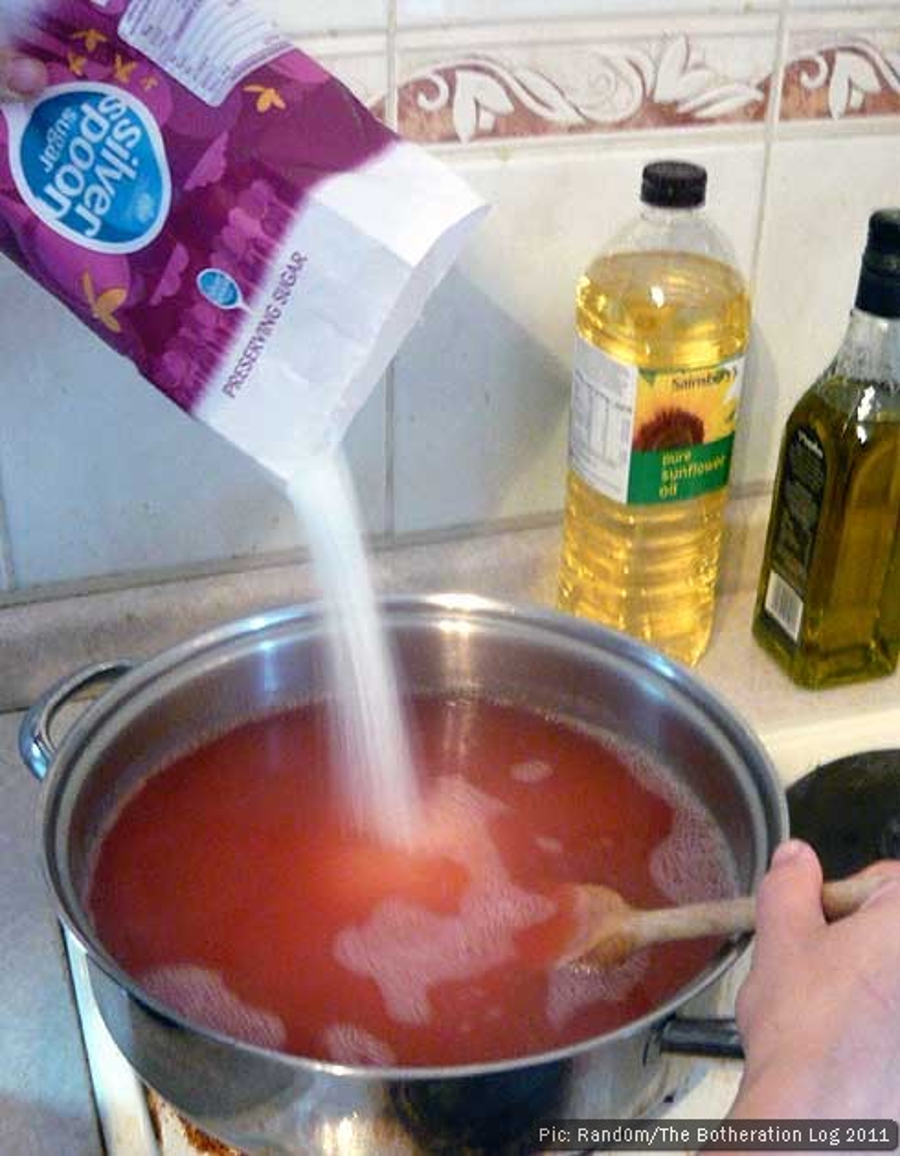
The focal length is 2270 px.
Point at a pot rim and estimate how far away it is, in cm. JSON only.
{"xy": [395, 611], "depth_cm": 105.5}
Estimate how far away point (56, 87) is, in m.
0.88
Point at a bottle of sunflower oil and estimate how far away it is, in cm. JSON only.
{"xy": [654, 419], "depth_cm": 104.6}
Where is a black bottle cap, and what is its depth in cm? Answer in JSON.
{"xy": [675, 184], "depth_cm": 101.5}
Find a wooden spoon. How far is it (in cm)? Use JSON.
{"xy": [684, 921], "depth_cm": 88.2}
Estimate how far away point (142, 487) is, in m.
1.10
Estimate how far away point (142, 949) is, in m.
0.94
